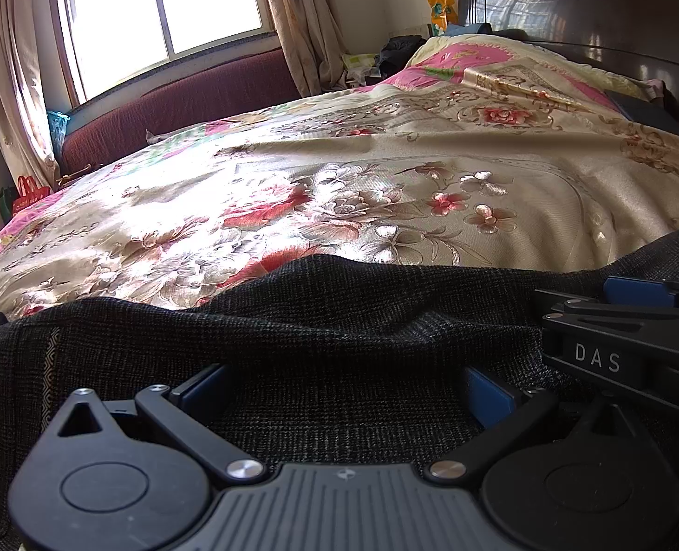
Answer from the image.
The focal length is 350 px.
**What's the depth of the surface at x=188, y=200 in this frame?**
40.2 cm

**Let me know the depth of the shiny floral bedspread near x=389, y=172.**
34.9 cm

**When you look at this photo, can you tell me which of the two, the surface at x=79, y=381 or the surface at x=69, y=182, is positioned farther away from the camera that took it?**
the surface at x=69, y=182

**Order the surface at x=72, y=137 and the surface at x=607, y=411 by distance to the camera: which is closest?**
the surface at x=607, y=411

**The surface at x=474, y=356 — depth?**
13.7 cm

